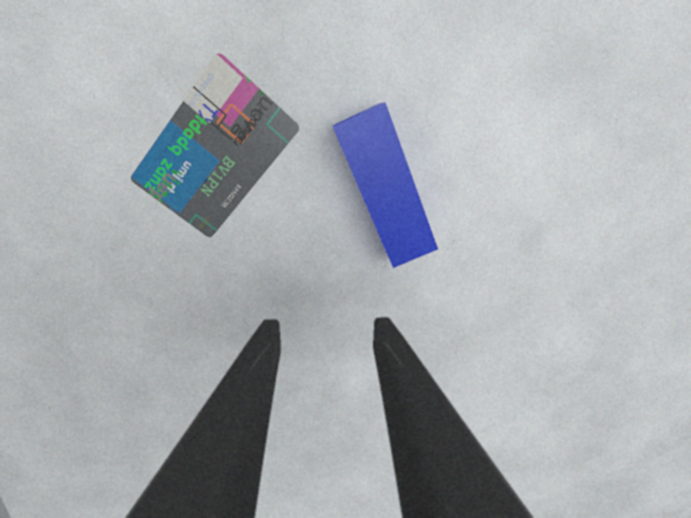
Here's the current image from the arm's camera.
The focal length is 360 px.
The block at (385, 183): less than 40 centimeters from camera?

yes

What is the depth value of the card at (215, 147) in centimetres? Reply in plain English.

The distance from the camera to the card at (215, 147) is 19.6 centimeters.

Can you tell me whether pixel (9, 22) or pixel (620, 390) is closer to the camera? Reply in plain English.

Between pixel (9, 22) and pixel (620, 390), the lens is nearest to pixel (9, 22).

is pixel (92, 300) more distant from the lens than pixel (550, 426)

no

Report the depth value at pixel (636, 92). (Unit: centimetres) Reply in plain English.

In this image, the depth of pixel (636, 92) is roughly 19.9 centimeters.

How much distance separates the camera from pixel (83, 510) in centimetres? Reply in plain English.

Pixel (83, 510) appears at a camera distance of 30.2 centimeters.

If I'm looking through this camera, how far away is pixel (107, 461) in centimetres? Reply in plain English.

From the viewpoint of this photo, pixel (107, 461) is 28.2 centimeters away.

